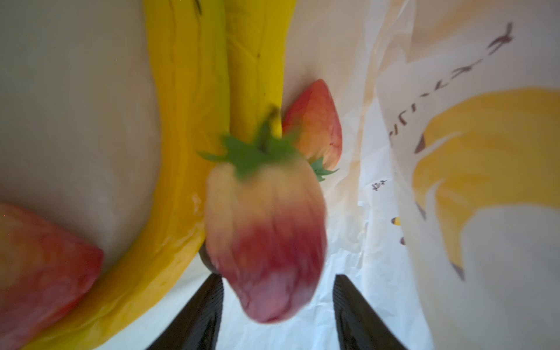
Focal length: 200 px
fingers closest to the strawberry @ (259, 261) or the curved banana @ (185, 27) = The strawberry
